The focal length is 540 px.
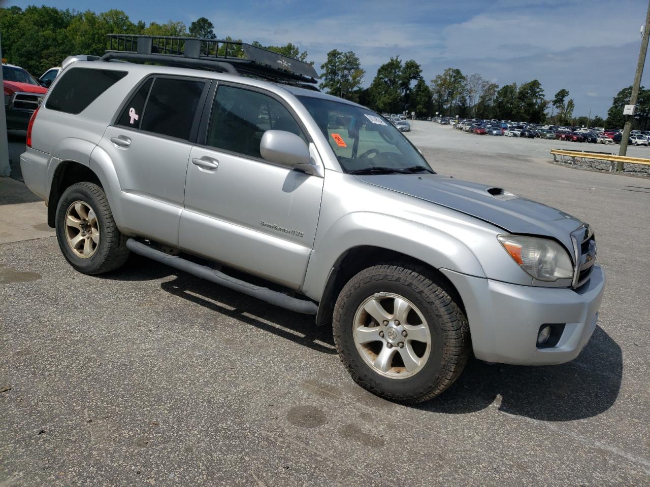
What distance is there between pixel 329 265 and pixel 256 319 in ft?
3.69

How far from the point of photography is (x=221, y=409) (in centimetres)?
295

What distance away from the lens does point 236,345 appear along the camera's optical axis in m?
3.75

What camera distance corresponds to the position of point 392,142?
14.3 feet

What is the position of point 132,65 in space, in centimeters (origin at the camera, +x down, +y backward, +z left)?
(-153, -460, 164)

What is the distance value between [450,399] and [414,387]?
1.22 feet

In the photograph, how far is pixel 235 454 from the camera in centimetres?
258

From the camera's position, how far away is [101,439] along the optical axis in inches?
102

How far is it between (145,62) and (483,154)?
25.9 meters

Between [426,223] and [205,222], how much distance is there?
1.65 m

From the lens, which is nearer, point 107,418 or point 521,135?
point 107,418

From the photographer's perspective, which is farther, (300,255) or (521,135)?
(521,135)

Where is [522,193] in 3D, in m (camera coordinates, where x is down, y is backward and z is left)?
(-1.22, -12.98, -4.76)

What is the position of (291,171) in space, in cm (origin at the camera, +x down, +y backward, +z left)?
(-47, -353, 22)

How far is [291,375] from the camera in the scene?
3.39m

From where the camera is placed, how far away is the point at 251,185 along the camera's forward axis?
3.64m

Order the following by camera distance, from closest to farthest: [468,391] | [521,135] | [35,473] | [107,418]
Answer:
1. [35,473]
2. [107,418]
3. [468,391]
4. [521,135]

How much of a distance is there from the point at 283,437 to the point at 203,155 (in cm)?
208

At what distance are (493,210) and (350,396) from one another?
1.40 meters

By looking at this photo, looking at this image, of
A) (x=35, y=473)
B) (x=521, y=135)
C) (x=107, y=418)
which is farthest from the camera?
(x=521, y=135)

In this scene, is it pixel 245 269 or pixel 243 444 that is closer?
pixel 243 444

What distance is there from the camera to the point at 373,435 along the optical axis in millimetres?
2840

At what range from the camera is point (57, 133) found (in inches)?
185
